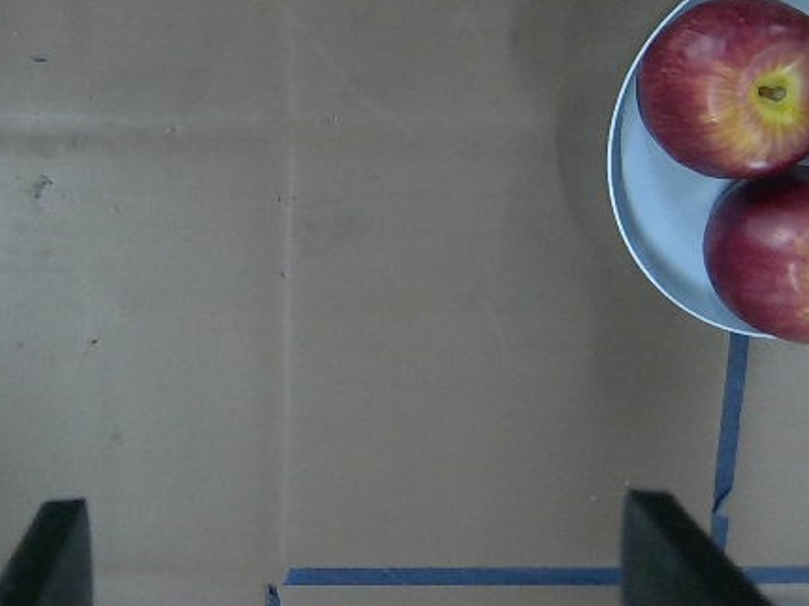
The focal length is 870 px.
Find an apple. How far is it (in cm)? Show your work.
Pixel: (740, 79)
Endpoints: (674, 19), (808, 154)
Span in pixels = √((808 − 674)² + (154 − 19)²) = 190 px
Actual span ≈ 7.8 cm
Depth = focal length × actual span / span in pixels = 870 × 7.8 / 190 = 35.7 cm
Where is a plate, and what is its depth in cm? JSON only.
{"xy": [661, 200], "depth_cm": 42.1}
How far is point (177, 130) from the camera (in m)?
0.418
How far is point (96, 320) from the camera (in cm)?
43.2
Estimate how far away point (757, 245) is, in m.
0.380
